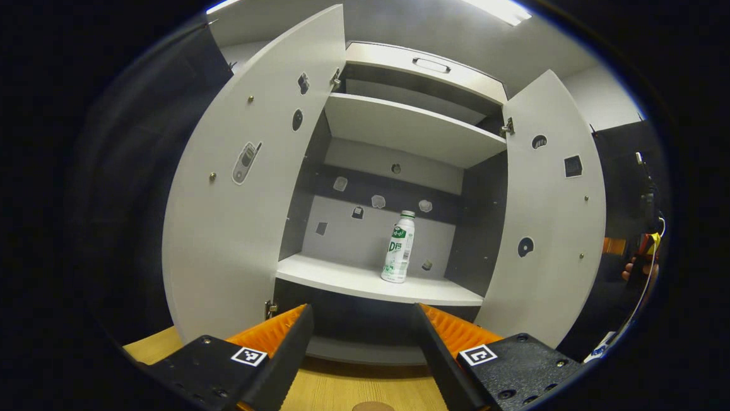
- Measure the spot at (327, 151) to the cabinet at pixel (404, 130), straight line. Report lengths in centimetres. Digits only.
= 27.6
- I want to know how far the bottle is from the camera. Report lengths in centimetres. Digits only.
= 47.2
